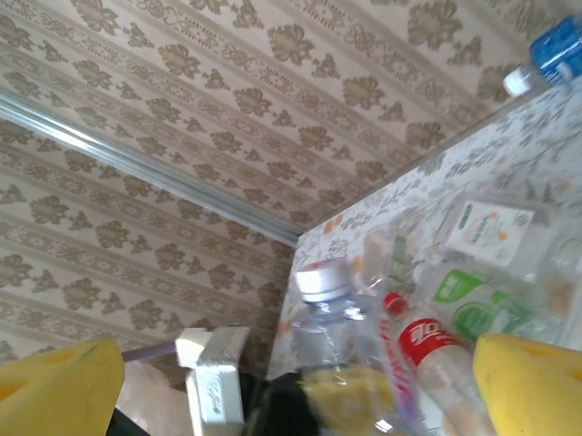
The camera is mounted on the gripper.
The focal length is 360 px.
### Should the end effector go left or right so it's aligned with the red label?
right

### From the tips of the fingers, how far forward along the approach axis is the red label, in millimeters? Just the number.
215

